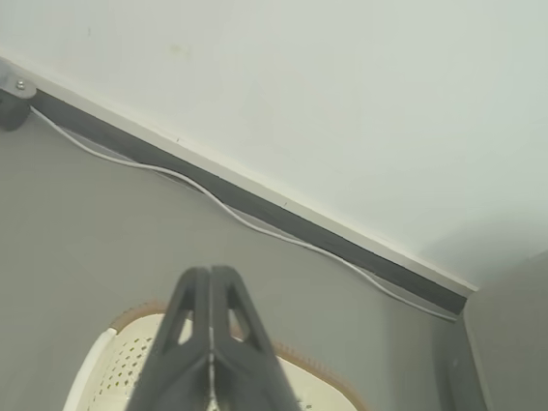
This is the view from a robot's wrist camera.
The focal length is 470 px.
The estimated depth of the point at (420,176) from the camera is 0.813 metres.
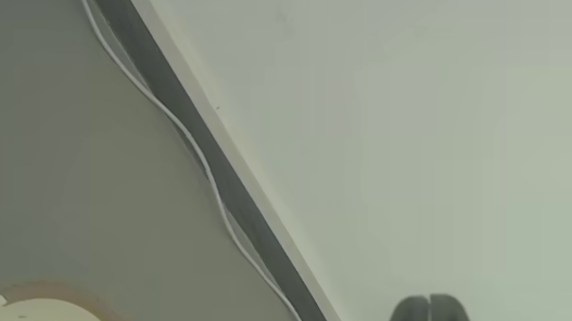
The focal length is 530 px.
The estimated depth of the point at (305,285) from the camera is 0.881 metres.
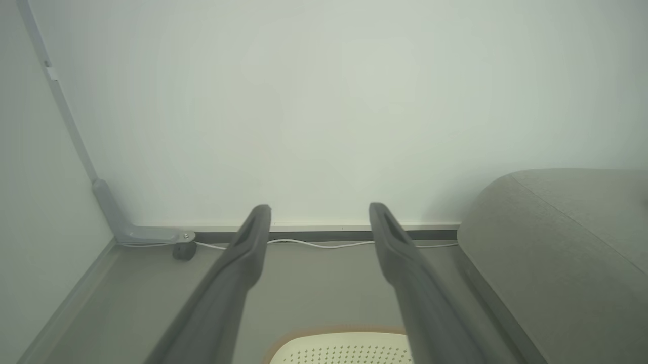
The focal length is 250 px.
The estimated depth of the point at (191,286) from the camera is 0.659 metres.
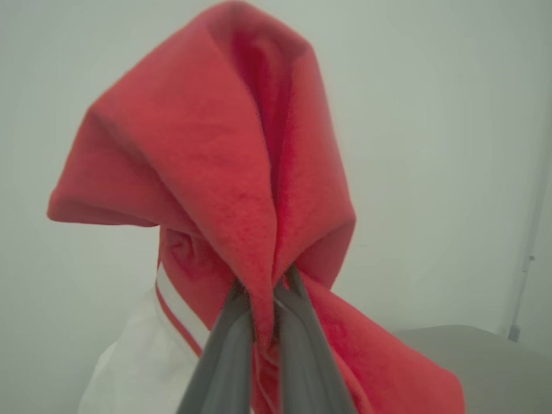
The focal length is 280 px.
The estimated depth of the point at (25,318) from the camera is 0.581 metres.
